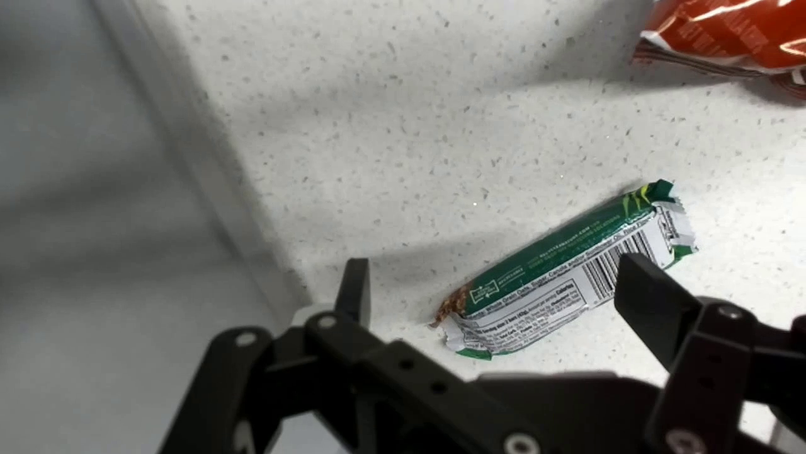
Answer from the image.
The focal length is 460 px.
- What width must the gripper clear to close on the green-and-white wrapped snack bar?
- roughly 4.2 centimeters
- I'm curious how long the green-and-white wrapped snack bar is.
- roughly 13.9 centimeters
